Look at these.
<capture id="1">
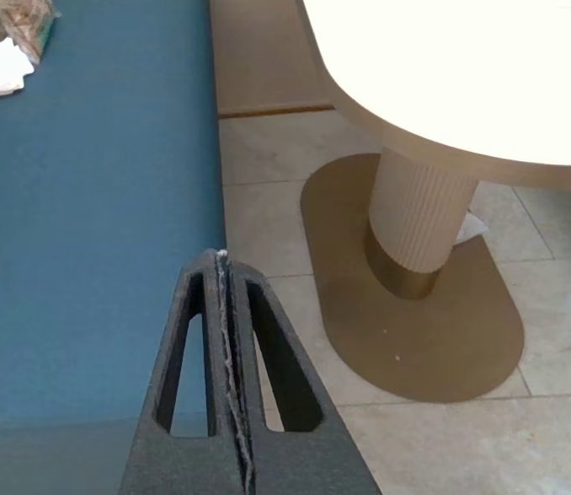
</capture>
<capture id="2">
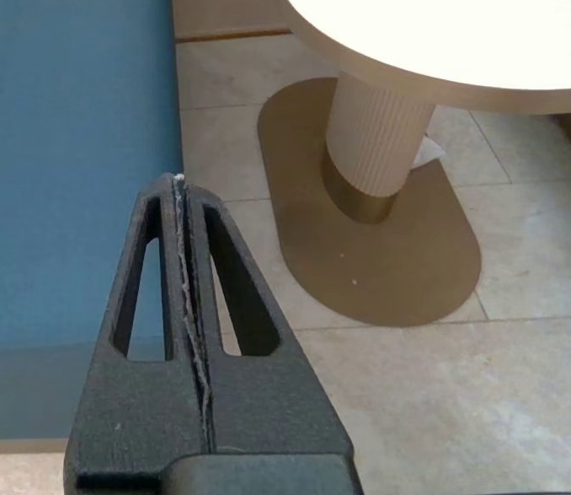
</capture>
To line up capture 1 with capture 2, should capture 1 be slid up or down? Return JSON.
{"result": "up"}
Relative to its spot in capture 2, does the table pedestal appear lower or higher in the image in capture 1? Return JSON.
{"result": "lower"}
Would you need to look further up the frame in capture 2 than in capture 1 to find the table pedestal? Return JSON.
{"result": "yes"}
